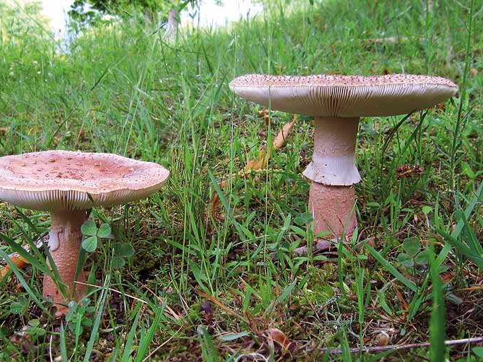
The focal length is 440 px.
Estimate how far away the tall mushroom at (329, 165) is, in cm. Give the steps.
Edges: (228, 87), (458, 88)
Physical size ≈ 15.3 cm
Size in the image = √((458 - 228)² + (88 - 87)²) = 230 px
Depth = focal length × physical size / size in the image = 440 × 15.3 / 230 = 29.3 cm
